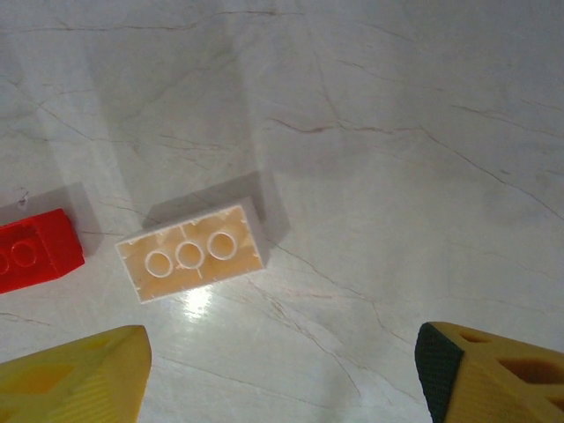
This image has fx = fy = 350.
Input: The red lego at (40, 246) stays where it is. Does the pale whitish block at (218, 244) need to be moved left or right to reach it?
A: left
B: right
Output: A: left
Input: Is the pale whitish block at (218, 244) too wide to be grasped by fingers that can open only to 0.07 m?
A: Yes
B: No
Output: B: No
